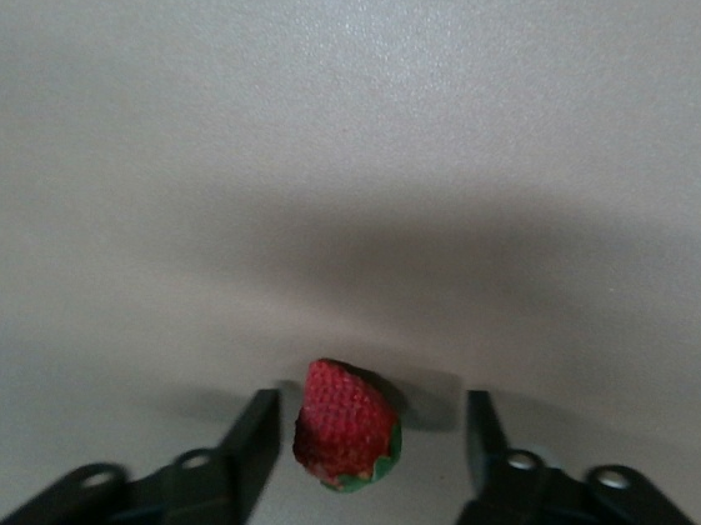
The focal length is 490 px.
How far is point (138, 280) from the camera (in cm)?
15.5
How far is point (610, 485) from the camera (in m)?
0.102
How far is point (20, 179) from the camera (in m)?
0.150
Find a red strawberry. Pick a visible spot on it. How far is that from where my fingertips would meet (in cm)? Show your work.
Where the fingertips would meet: pixel (372, 413), depth ≈ 16.4 cm
Red strawberry: pixel (350, 436), depth ≈ 13.7 cm
Forward = object depth - fingertip depth = 13.7 - 16.4 = -2.7 cm
Right of the fingertips ≈ -0.4 cm
Down from the fingertips ≈ -0.4 cm
Total distance = √(forward² + right² + down²) = √((-2.7)² + (-0.4)² + (-0.4)²) = 2.8 cm
